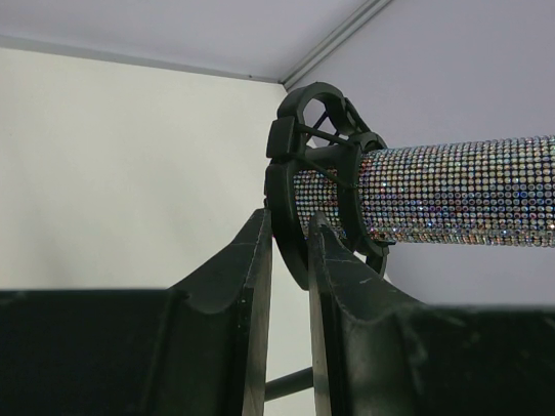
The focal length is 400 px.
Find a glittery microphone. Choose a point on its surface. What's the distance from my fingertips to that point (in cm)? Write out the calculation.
Where the fingertips would meet: pixel (288, 222), depth: about 14.9 cm
Glittery microphone: pixel (527, 191), depth: about 13.6 cm
Forward = object depth - fingertip depth = 13.6 - 14.9 = -1.3 cm
Right of the fingertips: about 8.2 cm
Down from the fingertips: about -1.2 cm
Distance = sqrt(forward^2 + right^2 + down^2) = sqrt((-1.3)^2 + 8.2^2 + (-1.2)^2) = 8.4 cm
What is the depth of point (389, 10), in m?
0.865
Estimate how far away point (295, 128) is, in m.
0.165
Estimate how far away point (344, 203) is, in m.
0.161
